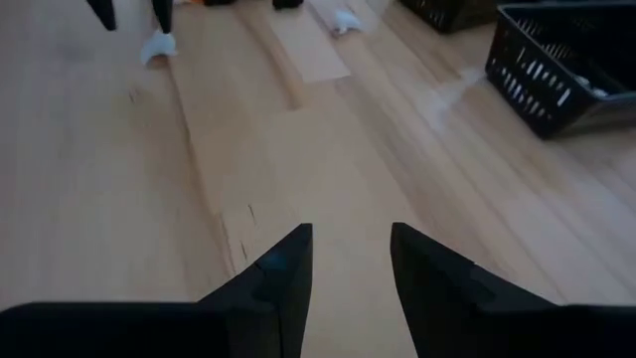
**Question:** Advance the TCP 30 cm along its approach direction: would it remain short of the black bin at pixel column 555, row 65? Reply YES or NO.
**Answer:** NO

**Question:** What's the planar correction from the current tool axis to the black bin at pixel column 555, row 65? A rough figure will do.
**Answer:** To center the black bin at pixel column 555, row 65 on the tool axis, the gripper moves 15 cm right and 5 cm up.

